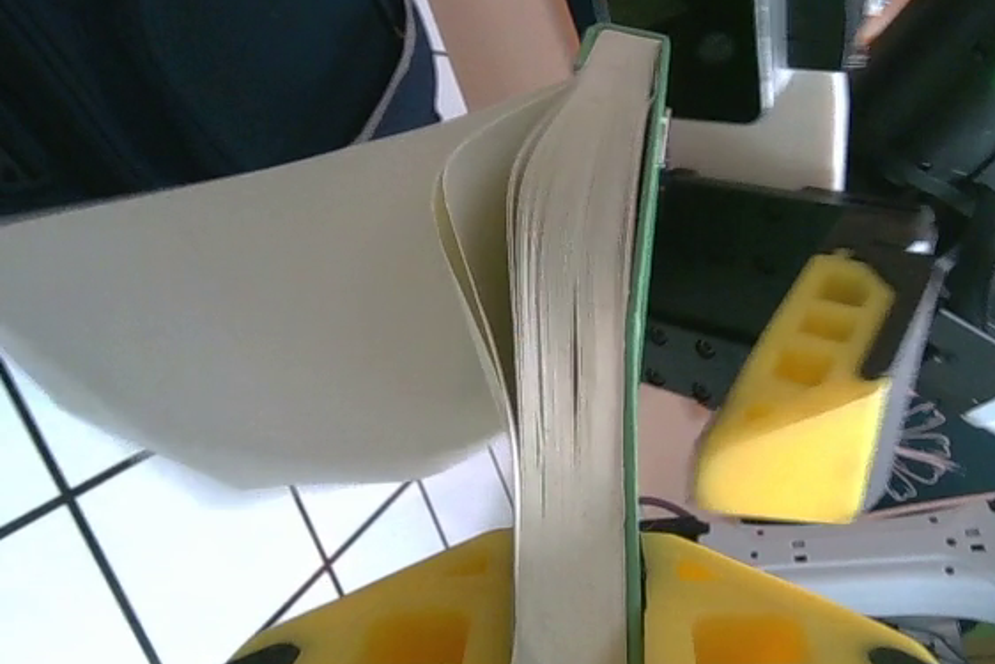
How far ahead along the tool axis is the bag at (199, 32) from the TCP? 219 mm.
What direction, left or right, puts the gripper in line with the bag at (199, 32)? Left.
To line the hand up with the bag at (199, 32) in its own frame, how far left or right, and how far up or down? 143 mm left, 51 mm up.
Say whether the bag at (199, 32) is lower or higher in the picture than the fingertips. Higher.
